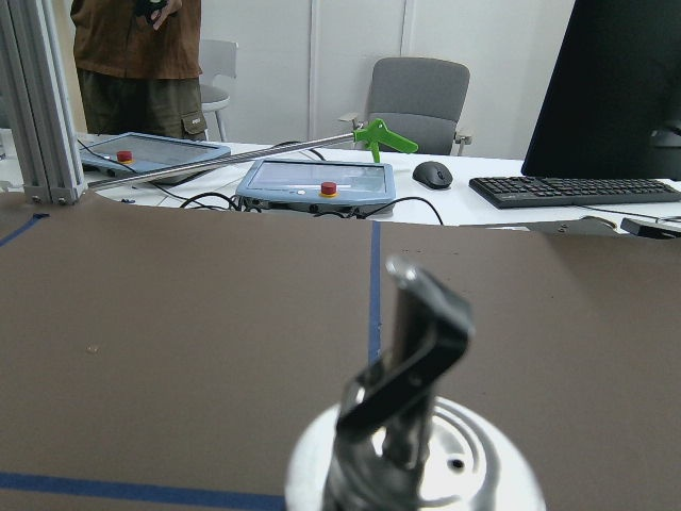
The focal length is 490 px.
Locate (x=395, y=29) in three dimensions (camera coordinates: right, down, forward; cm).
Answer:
(24.5, -102.9, 225.3)

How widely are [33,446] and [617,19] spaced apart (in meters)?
0.727

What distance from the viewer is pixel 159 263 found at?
1.645 ft

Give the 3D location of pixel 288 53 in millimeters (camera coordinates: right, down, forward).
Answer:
(-251, -948, 2332)

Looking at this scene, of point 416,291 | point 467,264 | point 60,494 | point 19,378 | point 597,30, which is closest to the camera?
point 416,291

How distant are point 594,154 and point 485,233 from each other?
0.229m

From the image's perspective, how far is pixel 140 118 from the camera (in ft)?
5.084

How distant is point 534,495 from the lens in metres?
0.141

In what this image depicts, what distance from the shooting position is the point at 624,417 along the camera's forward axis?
1.125 ft

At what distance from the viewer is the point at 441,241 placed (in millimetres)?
582

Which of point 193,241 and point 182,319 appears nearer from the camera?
point 182,319

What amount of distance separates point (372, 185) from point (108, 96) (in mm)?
1008

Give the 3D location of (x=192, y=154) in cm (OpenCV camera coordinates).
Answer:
(-32.8, -21.7, 107.8)

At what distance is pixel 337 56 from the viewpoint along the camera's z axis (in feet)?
7.614

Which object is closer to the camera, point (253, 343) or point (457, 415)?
point (457, 415)

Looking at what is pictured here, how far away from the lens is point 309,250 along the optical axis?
543 millimetres

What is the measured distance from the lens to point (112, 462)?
0.290 metres

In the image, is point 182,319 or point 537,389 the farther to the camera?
point 182,319

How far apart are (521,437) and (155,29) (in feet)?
4.991

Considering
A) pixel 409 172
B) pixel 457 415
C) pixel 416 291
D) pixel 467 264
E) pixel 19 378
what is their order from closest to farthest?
pixel 416 291 → pixel 457 415 → pixel 19 378 → pixel 467 264 → pixel 409 172

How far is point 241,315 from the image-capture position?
0.428m

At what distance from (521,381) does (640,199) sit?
847 mm

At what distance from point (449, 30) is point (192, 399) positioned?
2.295 meters
